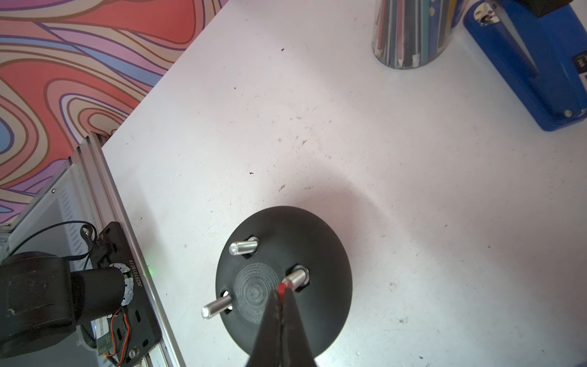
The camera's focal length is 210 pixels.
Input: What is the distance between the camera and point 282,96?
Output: About 30.4 centimeters
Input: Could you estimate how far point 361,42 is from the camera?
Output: About 28.3 centimeters
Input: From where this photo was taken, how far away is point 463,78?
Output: About 23.4 centimeters
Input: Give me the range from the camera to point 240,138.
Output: About 31.1 centimeters
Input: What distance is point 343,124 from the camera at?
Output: About 26.6 centimeters
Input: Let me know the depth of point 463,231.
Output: About 20.4 centimeters
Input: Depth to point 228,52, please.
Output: About 35.8 centimeters
